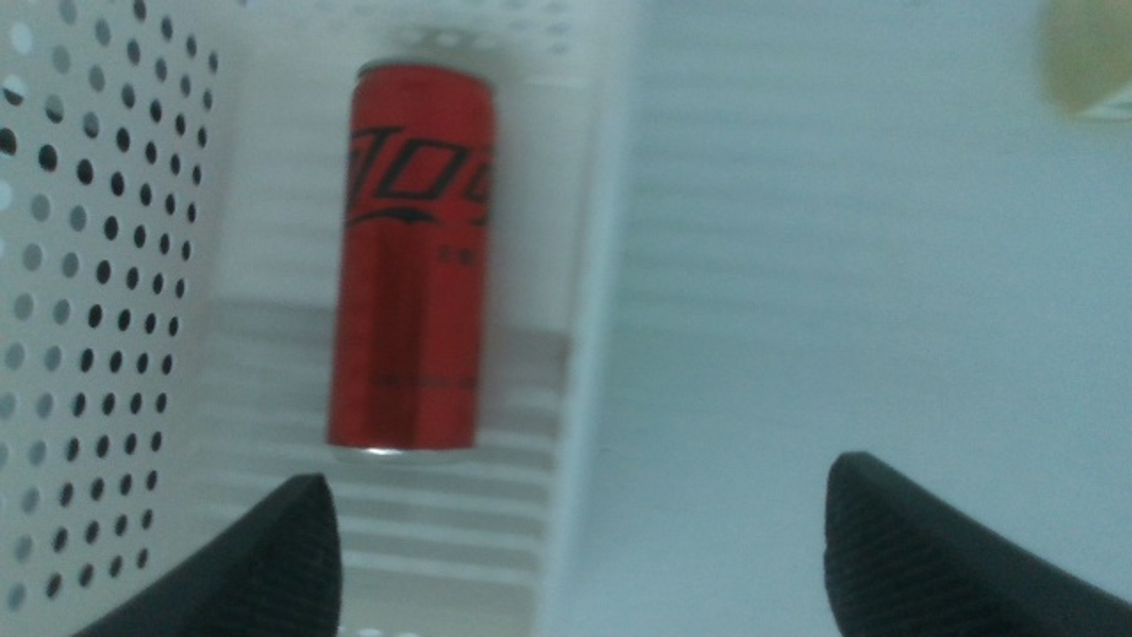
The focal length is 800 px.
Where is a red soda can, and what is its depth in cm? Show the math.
Pixel: (413, 266)
Edges: (400, 449), (429, 64)
Apparent span = sqrt((429 - 400)**2 + (449 - 64)**2) = 386 px
Real span ~ 13.7 cm
Depth = focal length * real span / apparent span = 800 * 13.7 / 386 = 28.4 cm
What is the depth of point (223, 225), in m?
0.345
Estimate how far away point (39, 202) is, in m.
0.239
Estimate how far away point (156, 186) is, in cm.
29.7
